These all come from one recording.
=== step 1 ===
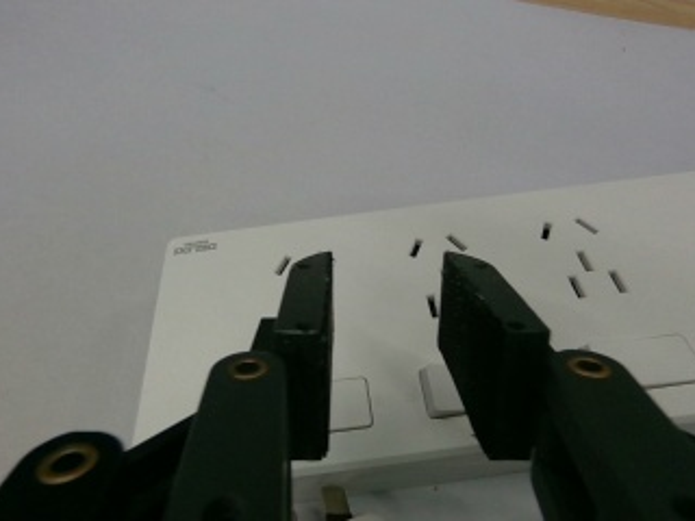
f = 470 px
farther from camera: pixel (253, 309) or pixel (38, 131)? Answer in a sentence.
Measured from the camera, the farther of pixel (253, 309) and pixel (38, 131) is pixel (38, 131).
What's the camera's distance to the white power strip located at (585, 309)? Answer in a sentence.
The distance between the camera and the white power strip located at (585, 309) comes out to 13.6 centimetres.
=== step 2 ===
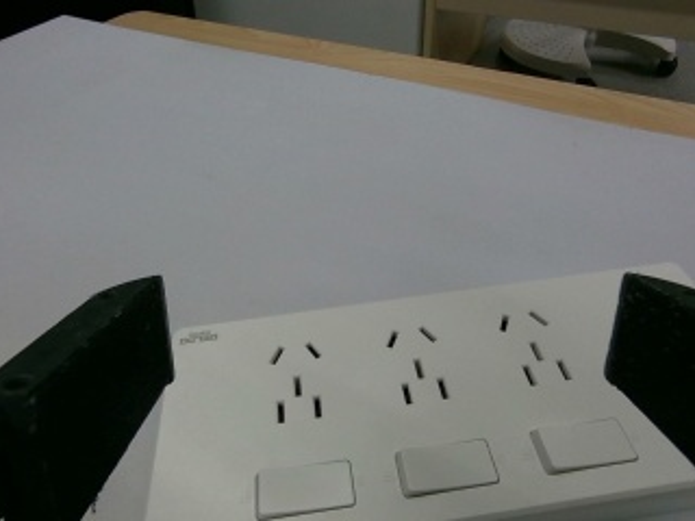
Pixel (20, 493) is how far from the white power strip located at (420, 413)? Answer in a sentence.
As the crow flies, the white power strip located at (420, 413) to pixel (20, 493) is 12.0 centimetres.
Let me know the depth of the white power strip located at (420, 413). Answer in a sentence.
In this image, the depth of the white power strip located at (420, 413) is roughly 15.7 centimetres.
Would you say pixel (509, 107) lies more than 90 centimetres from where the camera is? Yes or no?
No.
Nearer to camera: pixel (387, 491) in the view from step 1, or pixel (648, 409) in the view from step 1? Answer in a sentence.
Weighing pixel (387, 491) in the view from step 1 against pixel (648, 409) in the view from step 1 for camera distance, the nearer is pixel (648, 409) in the view from step 1.
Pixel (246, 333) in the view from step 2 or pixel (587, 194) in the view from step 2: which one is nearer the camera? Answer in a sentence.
Of pixel (246, 333) in the view from step 2 and pixel (587, 194) in the view from step 2, the one in front from the camera's view is pixel (246, 333) in the view from step 2.
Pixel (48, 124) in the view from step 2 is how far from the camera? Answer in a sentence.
Pixel (48, 124) in the view from step 2 appears at a camera distance of 36.4 centimetres.
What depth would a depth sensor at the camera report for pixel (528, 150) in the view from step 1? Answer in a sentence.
Seen from the camera, pixel (528, 150) in the view from step 1 lies at a depth of 21.9 centimetres.
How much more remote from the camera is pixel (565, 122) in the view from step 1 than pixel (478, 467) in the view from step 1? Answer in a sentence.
Measured from the camera, pixel (565, 122) in the view from step 1 sits behind pixel (478, 467) in the view from step 1 by 10.8 centimetres.
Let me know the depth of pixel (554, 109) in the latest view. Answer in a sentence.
As far as I can tell, pixel (554, 109) in the latest view is 37.3 centimetres from the camera.
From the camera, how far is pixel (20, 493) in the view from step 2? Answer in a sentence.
The scene depth at pixel (20, 493) in the view from step 2 is 6.0 centimetres.
